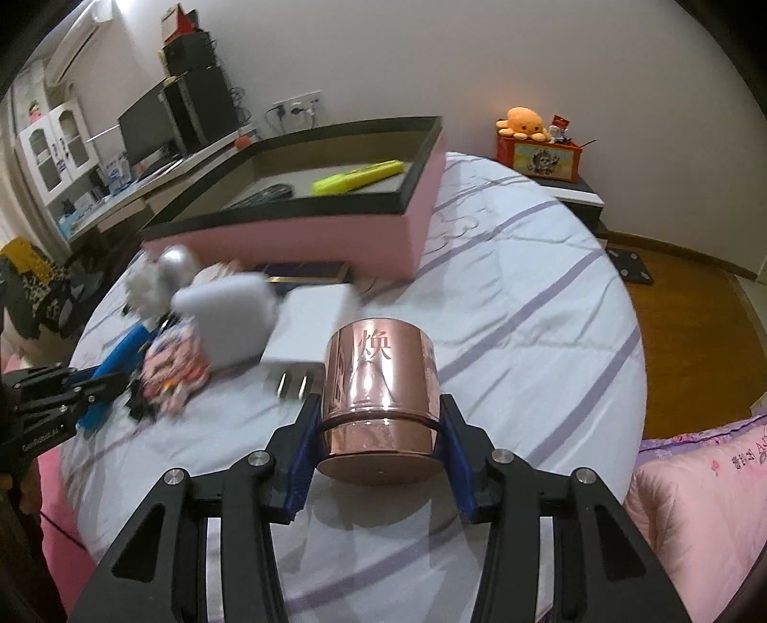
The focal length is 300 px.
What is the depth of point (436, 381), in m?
0.100
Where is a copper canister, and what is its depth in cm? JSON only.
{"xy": [379, 388], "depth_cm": 8.7}
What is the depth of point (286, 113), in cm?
102.6
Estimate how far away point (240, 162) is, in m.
0.336
